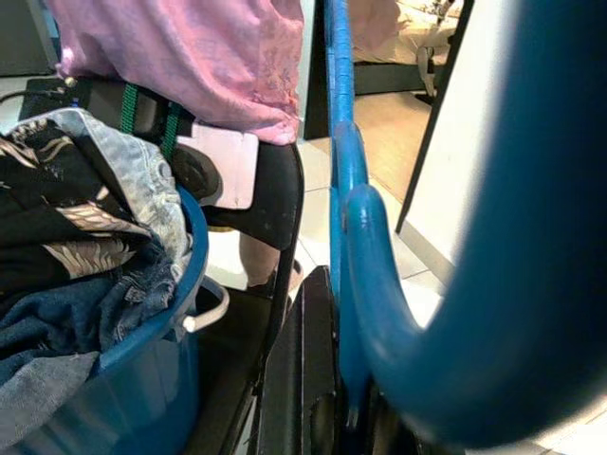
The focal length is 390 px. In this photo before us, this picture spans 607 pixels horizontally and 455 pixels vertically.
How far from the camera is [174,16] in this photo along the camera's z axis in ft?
1.139

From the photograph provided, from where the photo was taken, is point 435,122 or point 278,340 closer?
point 278,340

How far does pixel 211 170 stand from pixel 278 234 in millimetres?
113

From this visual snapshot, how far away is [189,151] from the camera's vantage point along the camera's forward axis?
435 mm

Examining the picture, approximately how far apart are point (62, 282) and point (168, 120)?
26.0 centimetres

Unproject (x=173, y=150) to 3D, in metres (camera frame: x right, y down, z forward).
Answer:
(-0.148, -0.081, 0.435)

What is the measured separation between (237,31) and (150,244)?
0.680 ft

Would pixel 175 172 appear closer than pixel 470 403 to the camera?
No

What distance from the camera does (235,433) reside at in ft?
1.624

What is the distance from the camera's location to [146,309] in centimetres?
25.7

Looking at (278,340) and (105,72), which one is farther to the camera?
(105,72)

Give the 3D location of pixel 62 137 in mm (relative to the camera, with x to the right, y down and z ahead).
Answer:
(-226, -79, 361)

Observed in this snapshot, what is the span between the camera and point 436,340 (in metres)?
0.049

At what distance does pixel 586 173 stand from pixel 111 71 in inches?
19.42

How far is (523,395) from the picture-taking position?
0.146ft

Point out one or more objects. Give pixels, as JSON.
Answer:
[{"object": "hanger", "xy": [354, 246]}]

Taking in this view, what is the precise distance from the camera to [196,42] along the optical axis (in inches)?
14.16

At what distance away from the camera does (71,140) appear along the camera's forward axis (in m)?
0.364
